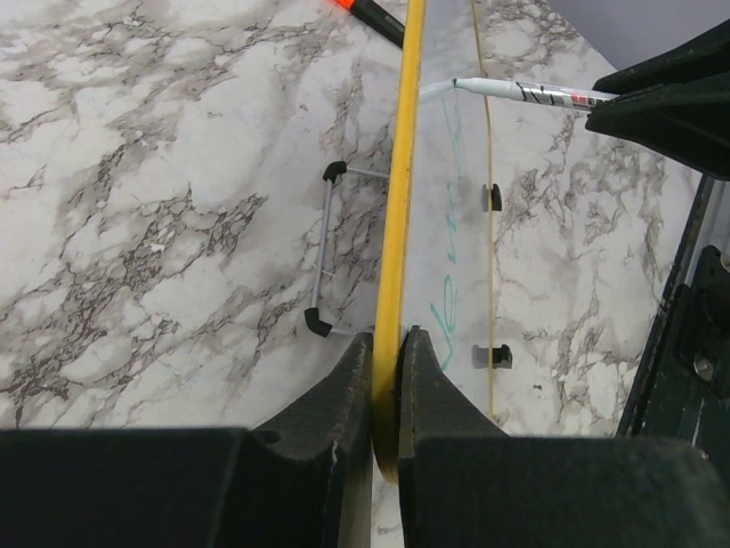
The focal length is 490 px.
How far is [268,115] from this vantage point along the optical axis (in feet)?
1.432

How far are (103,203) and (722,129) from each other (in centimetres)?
37.7

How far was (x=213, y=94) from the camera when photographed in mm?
424

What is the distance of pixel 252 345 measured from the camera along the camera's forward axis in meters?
0.355

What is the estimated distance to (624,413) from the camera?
452mm

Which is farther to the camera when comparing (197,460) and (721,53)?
(721,53)

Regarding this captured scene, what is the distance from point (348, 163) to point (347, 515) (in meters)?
0.408

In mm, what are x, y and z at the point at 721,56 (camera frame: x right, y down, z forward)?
(164, -100, 210)

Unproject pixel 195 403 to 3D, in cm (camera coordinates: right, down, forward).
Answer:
(-10.8, 8.4, 32.9)

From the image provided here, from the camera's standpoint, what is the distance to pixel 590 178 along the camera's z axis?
56.8 centimetres

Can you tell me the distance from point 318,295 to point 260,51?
0.779ft

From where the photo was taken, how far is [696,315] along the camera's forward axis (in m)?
0.529

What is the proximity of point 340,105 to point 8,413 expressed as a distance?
0.344 m

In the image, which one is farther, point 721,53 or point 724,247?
point 724,247

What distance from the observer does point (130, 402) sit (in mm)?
317

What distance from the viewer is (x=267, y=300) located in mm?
372

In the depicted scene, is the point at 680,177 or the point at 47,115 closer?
the point at 47,115

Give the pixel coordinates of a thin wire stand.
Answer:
[322,244]
